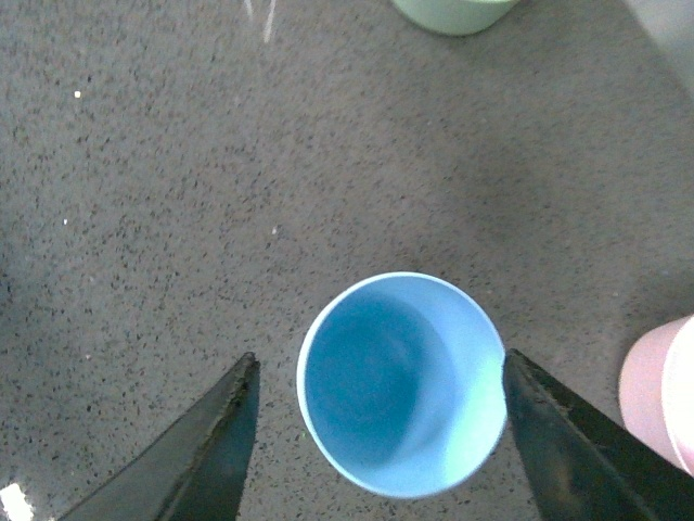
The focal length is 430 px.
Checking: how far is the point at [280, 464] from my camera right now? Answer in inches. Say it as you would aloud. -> Nine inches
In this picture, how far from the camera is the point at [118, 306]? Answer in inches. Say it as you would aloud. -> Nine inches
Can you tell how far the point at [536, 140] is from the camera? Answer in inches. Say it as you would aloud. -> Twelve inches
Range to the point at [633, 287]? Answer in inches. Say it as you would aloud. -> Twelve inches
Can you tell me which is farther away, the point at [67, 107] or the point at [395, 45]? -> The point at [395, 45]
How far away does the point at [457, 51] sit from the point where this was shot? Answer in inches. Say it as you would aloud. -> Twelve inches
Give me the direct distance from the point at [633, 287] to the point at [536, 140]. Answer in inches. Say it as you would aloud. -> Five inches
